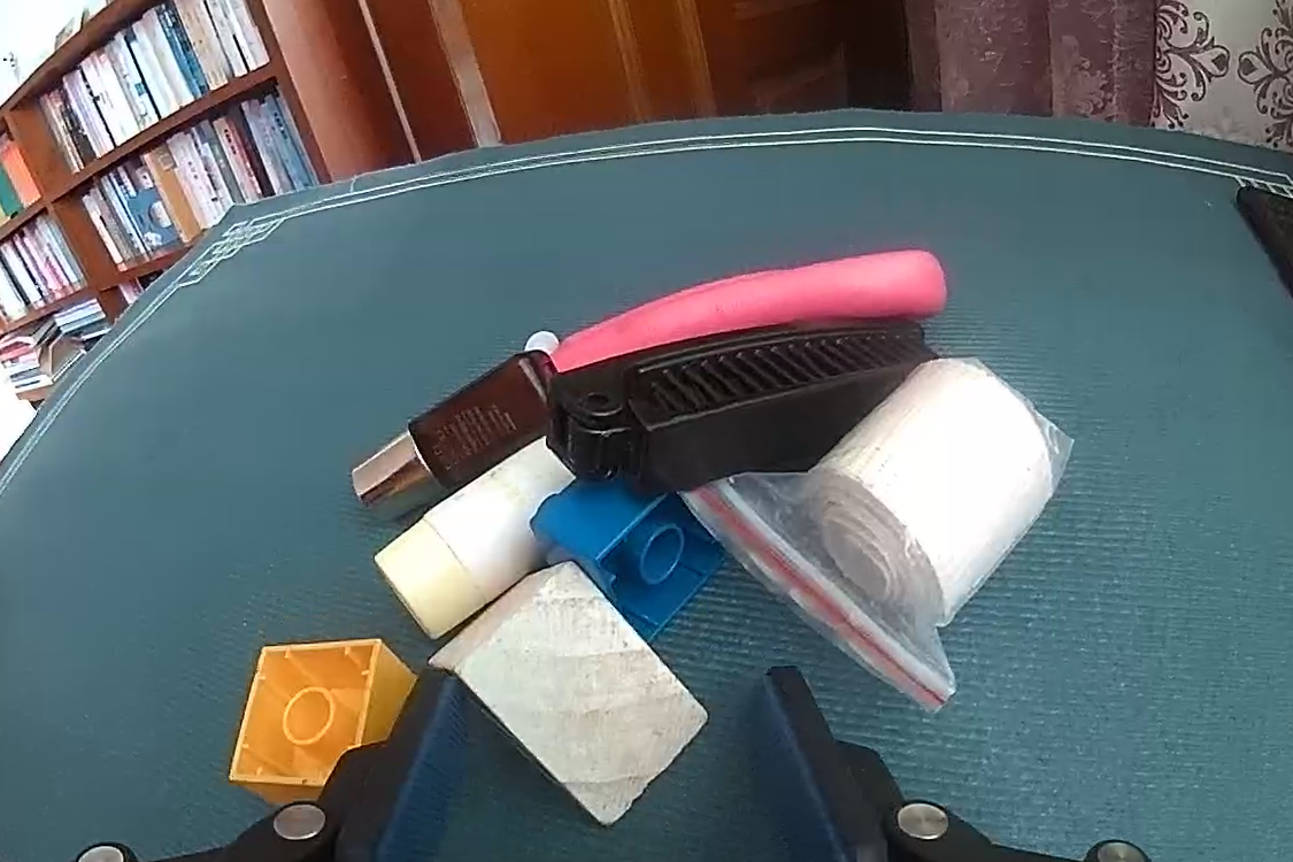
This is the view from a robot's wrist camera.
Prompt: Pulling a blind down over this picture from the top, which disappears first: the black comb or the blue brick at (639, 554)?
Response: The black comb.

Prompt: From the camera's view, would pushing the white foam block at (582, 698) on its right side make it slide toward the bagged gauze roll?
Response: No.

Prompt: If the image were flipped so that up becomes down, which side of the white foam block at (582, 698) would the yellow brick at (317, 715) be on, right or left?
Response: Left.

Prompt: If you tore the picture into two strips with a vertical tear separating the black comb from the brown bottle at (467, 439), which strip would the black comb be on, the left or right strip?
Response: Right.

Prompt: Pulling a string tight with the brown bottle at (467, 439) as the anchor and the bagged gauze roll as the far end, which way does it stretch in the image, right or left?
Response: Right.

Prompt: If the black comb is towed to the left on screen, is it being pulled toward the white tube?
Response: Yes.

